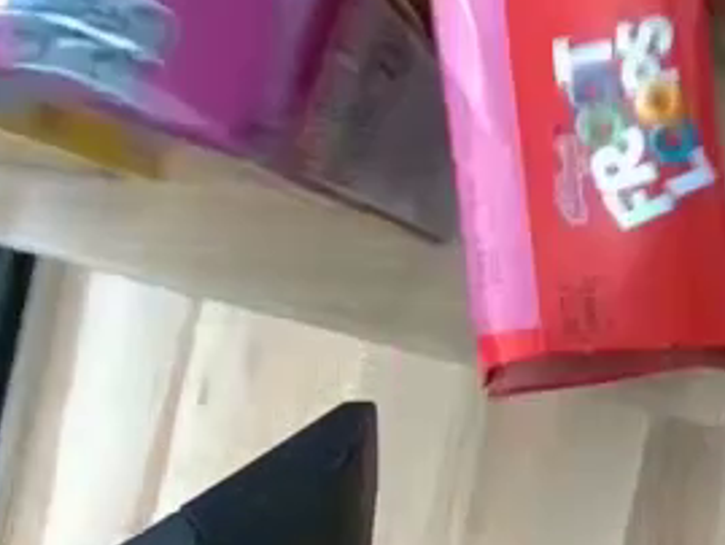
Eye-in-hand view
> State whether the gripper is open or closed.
Can't tell; only one finger is clearly visible
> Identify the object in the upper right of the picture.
It is a red Froot Loops cereal box with a pink side.
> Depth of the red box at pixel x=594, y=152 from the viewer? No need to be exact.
The red box at pixel x=594, y=152 sits about 12 centimetres away.
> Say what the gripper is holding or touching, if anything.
The gripper doesn't appear to be holding or touching anything.
